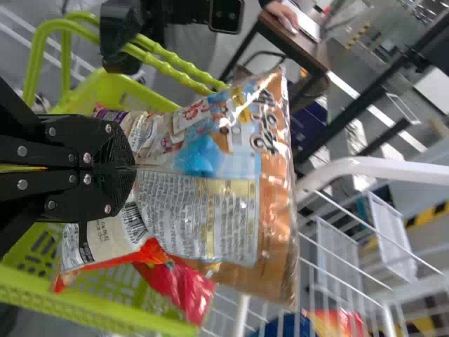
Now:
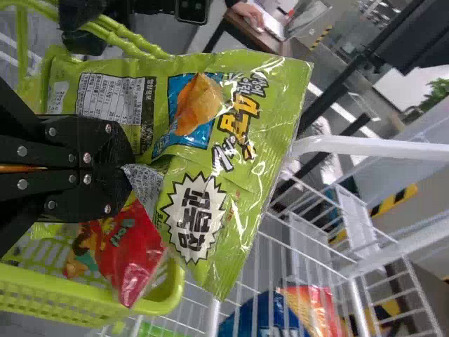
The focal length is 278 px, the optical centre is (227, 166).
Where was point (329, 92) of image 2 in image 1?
[365, 95]
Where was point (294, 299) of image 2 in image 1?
[321, 324]
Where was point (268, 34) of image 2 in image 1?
[302, 35]
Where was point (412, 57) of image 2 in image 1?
out of view
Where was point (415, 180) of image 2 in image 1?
out of view
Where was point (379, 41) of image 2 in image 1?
[424, 41]
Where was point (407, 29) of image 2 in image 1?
out of view
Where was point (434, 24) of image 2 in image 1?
out of view
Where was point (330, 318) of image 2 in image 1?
out of view
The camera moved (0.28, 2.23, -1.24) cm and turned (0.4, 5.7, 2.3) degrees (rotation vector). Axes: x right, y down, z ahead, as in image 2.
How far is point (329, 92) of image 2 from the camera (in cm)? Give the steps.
Same point in image 1: (365, 95)
Lens distortion: small
With the camera's turn undone = (365, 95) rotated by (-0.4, -5.7, -2.3) degrees = (329, 95)
Shift in y = 95 - 92 = 3 px, too small to triangulate
Depth by eye: about 173.2 cm
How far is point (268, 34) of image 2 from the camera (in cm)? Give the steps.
Same point in image 1: (302, 35)
Lens distortion: small
With the camera's turn undone = (302, 35) rotated by (-0.4, -5.7, -2.3) degrees = (268, 38)
Shift in y = 38 - 34 = 4 px, too small to triangulate
Depth by eye: about 122.1 cm
